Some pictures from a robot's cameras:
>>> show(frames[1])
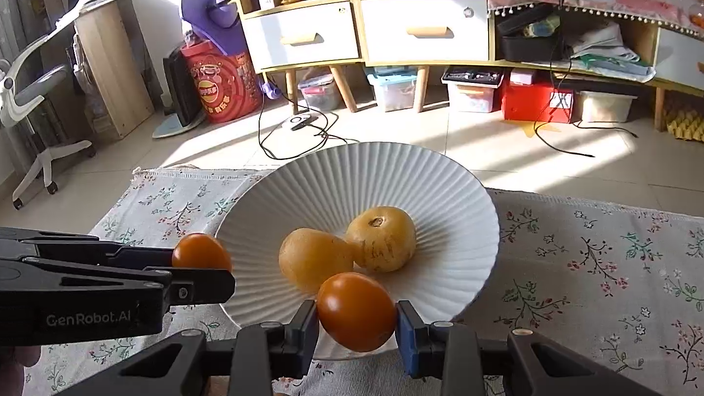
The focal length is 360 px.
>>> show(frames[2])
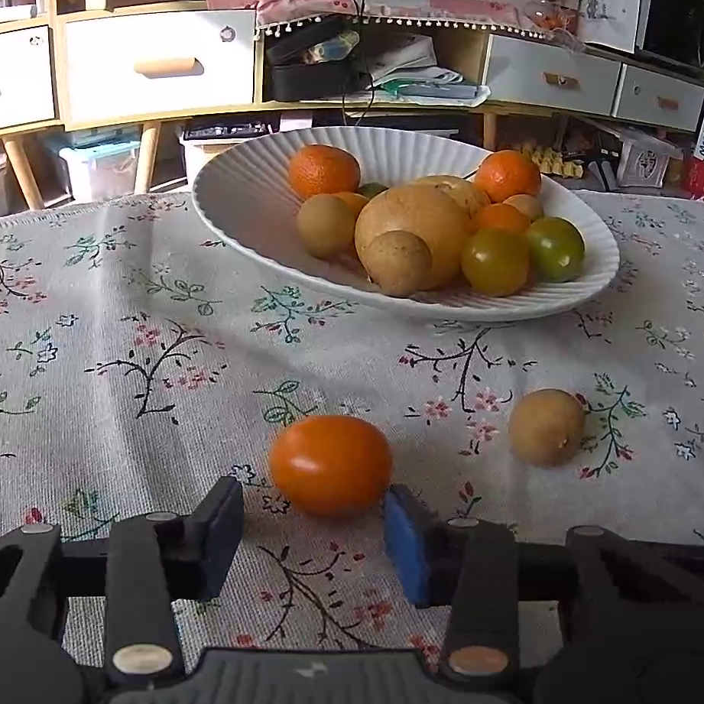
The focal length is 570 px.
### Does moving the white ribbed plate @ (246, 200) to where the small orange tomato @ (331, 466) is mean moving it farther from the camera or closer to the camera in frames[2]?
closer

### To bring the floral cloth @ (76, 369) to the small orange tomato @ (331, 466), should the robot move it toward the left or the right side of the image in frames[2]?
right

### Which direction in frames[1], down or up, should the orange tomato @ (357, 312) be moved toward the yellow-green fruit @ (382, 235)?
up

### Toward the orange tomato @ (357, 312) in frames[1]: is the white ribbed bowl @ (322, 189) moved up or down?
down

